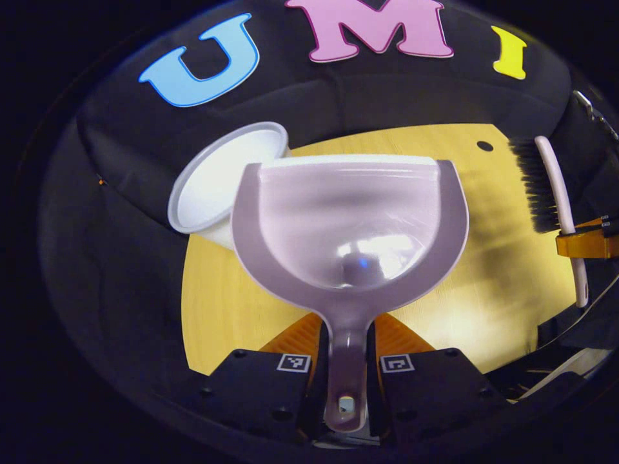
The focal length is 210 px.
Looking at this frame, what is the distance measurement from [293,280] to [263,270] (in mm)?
23

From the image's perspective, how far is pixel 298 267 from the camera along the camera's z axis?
0.499 feet

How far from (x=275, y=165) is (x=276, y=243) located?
71 millimetres

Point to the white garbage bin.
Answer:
(217, 177)

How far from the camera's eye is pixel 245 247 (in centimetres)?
14.3

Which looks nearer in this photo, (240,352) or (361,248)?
(240,352)

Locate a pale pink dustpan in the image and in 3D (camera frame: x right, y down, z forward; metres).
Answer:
(349, 219), at (0.030, -0.011, 0.154)

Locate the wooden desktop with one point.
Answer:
[514,283]

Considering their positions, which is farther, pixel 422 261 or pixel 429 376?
pixel 422 261

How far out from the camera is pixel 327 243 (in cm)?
15.6

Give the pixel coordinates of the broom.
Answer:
[546,187]

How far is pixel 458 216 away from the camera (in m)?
0.119

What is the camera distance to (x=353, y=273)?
147 mm

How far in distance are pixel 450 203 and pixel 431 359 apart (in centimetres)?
12.3

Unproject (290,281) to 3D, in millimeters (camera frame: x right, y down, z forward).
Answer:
(-14, 40, 143)

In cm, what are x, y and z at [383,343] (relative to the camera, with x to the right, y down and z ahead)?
(3.3, 6.2, 8.1)

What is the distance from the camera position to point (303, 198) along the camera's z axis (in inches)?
6.25

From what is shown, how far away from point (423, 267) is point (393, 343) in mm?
71

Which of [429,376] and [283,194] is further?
[283,194]

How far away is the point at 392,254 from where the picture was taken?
142 millimetres

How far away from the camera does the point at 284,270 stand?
0.149 metres
